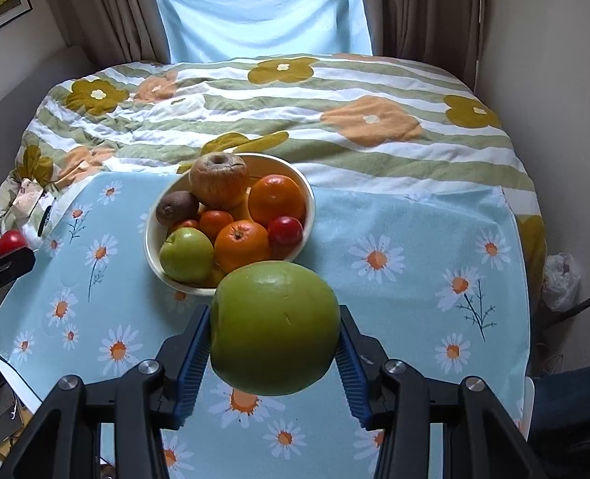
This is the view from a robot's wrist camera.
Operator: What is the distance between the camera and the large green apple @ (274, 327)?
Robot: 9.7 centimeters
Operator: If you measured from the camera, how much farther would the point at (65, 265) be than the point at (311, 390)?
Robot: 10.2 centimeters
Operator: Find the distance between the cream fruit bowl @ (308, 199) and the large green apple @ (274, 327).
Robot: 22.0 centimeters
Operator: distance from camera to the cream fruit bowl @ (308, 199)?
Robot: 30.3 centimeters
